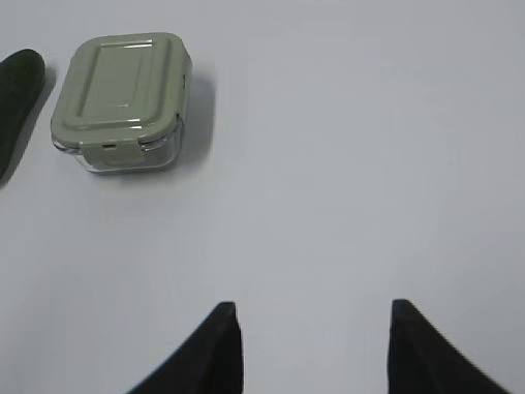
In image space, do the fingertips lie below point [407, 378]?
No.
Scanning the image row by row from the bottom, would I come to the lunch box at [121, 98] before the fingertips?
No.
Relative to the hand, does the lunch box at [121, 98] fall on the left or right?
Left.
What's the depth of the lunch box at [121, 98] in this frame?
Around 16.4 in.
